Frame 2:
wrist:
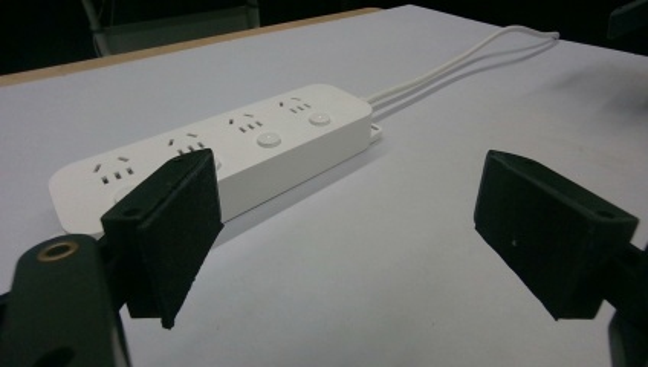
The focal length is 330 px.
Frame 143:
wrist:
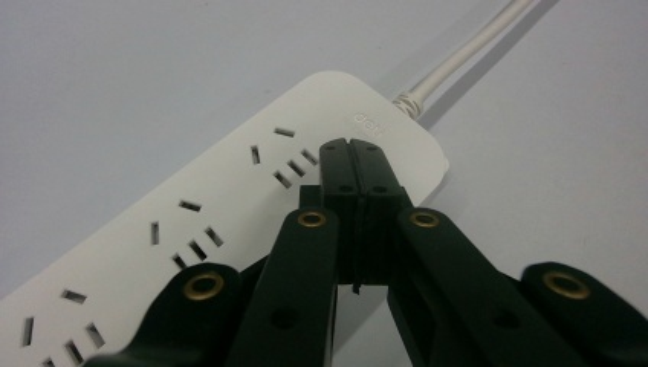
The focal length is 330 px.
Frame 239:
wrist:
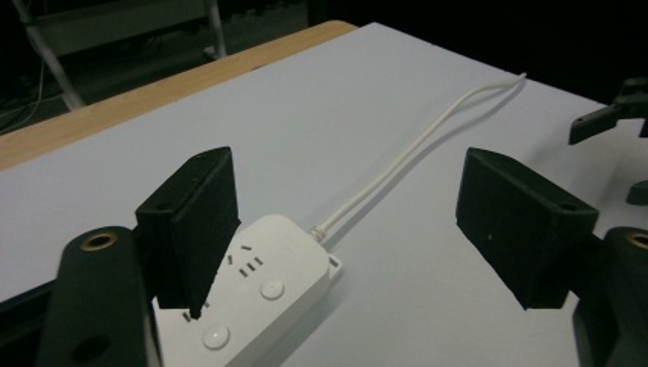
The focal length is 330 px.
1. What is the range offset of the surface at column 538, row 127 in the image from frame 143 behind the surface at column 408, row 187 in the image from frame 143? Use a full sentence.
The range offset of the surface at column 538, row 127 in the image from frame 143 beyond the surface at column 408, row 187 in the image from frame 143 is 1.9 in.
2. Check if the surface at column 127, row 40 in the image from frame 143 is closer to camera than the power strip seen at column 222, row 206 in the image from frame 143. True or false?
false
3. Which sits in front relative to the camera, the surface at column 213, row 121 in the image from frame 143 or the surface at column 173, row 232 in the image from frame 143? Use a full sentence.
In the depth comparison of the surface at column 213, row 121 in the image from frame 143 and the surface at column 173, row 232 in the image from frame 143, the closer one is the surface at column 173, row 232 in the image from frame 143.
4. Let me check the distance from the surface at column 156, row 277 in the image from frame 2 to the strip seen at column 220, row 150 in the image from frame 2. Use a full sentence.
The direct distance between the surface at column 156, row 277 in the image from frame 2 and the strip seen at column 220, row 150 in the image from frame 2 works out to 5.5 in.
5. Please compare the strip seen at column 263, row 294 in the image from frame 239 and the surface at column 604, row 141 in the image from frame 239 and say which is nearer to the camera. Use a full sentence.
Checking the strip seen at column 263, row 294 in the image from frame 239 against the surface at column 604, row 141 in the image from frame 239, the one with less depth is the strip seen at column 263, row 294 in the image from frame 239.
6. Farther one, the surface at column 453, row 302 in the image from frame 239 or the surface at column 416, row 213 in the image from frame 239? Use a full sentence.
Depth comparison of the surface at column 453, row 302 in the image from frame 239 and the surface at column 416, row 213 in the image from frame 239: the farther is the surface at column 416, row 213 in the image from frame 239.
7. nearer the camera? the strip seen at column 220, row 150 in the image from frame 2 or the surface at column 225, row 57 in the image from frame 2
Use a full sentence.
Of the surface at column 225, row 57 in the image from frame 2 and the strip seen at column 220, row 150 in the image from frame 2, the one nearer the lens is the strip seen at column 220, row 150 in the image from frame 2.
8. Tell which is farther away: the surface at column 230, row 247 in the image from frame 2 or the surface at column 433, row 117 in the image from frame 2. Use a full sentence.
Of the pair the surface at column 230, row 247 in the image from frame 2 and the surface at column 433, row 117 in the image from frame 2, the one farther out is the surface at column 433, row 117 in the image from frame 2.
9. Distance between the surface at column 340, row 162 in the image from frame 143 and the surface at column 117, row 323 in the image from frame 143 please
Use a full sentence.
The Euclidean distance from the surface at column 340, row 162 in the image from frame 143 to the surface at column 117, row 323 in the image from frame 143 measures 3.2 in.
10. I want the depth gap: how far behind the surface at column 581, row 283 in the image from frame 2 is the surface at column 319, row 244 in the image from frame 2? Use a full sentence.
Along the viewing axis, the surface at column 319, row 244 in the image from frame 2 lies beyond the surface at column 581, row 283 in the image from frame 2 by 4.6 in.
